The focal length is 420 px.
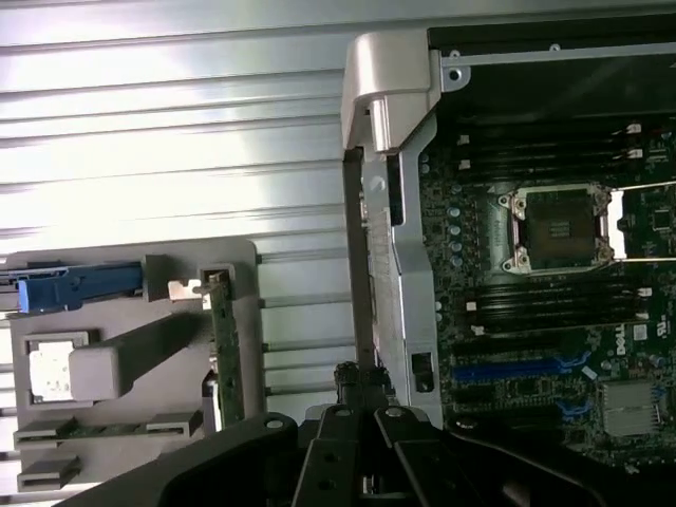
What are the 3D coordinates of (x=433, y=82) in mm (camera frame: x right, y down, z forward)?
(48, -87, 204)

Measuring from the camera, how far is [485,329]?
13.55 inches

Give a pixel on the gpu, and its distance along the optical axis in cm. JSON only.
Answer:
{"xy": [224, 359], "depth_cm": 30.0}

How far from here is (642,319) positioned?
349mm

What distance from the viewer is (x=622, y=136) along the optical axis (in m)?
0.345

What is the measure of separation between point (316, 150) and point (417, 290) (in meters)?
0.206

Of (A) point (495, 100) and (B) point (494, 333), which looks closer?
(A) point (495, 100)

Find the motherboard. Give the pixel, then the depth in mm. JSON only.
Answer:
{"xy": [550, 306], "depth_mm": 355}

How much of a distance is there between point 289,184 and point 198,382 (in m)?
0.194

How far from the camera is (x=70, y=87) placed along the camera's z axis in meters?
0.366

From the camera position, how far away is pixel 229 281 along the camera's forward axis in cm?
32.9

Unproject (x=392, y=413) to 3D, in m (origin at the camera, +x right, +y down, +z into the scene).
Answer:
(0.015, 0.042, 0.113)

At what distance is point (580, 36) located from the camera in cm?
20.3

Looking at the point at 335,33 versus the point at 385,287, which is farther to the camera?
the point at 335,33

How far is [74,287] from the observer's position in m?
0.240

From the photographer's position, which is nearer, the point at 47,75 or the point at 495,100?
the point at 495,100

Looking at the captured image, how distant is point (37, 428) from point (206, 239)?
0.696 feet

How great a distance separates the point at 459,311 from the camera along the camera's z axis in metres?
0.354

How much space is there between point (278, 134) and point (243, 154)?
3.6 cm
